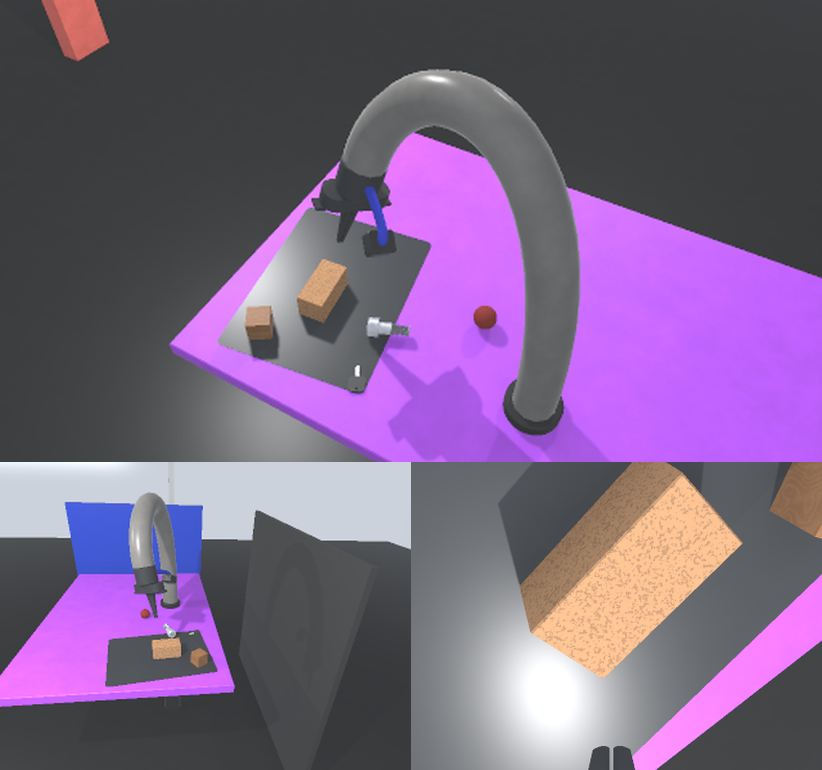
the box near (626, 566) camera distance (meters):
0.19
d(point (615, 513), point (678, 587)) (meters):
0.04
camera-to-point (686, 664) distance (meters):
0.30
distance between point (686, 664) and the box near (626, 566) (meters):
0.12
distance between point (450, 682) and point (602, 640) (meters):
0.10
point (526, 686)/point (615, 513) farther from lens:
point (526, 686)
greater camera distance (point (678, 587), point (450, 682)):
point (450, 682)
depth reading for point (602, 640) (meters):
0.21
